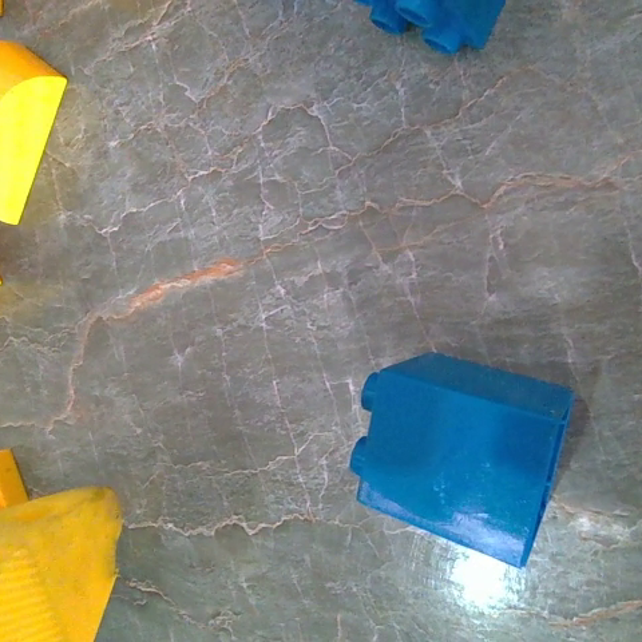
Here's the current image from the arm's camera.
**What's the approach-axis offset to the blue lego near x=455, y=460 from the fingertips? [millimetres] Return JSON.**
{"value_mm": 14}

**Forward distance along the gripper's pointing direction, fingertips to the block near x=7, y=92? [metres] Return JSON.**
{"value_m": 0.131}

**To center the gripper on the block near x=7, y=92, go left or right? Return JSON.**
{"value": "left"}

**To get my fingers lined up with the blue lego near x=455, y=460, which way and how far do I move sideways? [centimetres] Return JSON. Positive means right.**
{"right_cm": 1.4}

